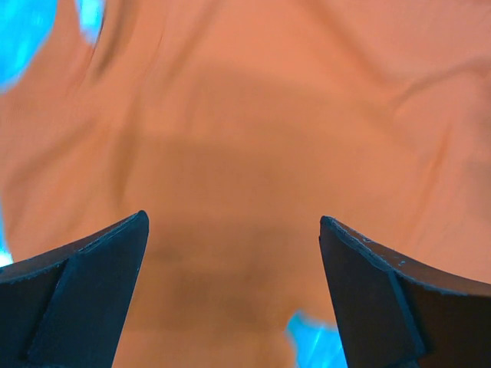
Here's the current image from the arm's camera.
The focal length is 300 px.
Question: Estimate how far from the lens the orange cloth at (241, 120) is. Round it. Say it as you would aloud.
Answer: Twenty-five centimetres

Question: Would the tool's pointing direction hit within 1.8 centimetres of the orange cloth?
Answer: No

